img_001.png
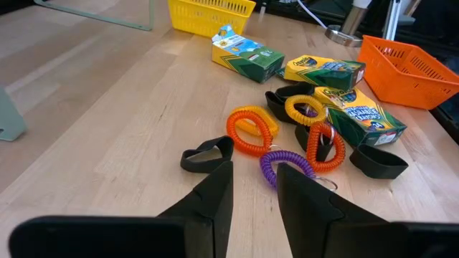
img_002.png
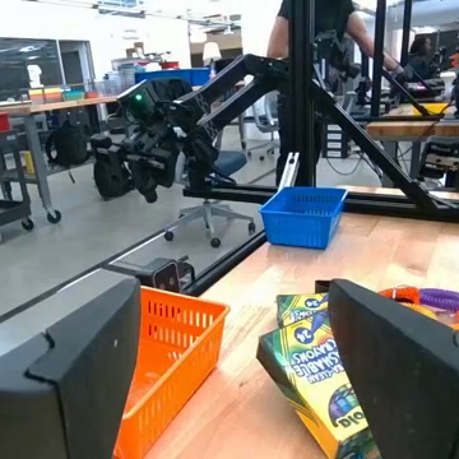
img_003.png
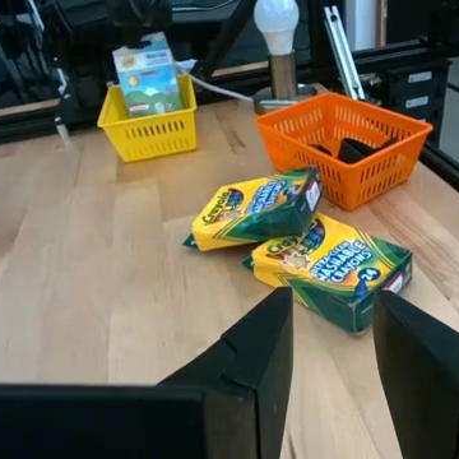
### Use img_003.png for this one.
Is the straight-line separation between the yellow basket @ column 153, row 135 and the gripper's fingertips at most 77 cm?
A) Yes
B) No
A) Yes

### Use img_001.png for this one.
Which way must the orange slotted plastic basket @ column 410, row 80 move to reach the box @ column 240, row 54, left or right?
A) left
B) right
A) left

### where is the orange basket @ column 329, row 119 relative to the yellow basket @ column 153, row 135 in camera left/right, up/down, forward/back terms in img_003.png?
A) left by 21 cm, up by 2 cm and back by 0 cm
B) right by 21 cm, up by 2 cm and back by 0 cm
B) right by 21 cm, up by 2 cm and back by 0 cm

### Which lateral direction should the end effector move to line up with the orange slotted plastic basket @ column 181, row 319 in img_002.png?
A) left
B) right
A) left

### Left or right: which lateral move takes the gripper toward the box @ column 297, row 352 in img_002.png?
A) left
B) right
B) right

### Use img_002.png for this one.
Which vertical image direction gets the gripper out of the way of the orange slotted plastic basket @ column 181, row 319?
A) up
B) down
A) up

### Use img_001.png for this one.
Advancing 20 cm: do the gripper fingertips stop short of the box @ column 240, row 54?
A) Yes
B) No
A) Yes

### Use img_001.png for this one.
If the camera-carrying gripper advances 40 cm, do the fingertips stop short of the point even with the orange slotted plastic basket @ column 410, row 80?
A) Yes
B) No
B) No

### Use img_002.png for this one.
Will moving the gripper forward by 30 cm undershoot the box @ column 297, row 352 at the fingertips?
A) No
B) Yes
A) No

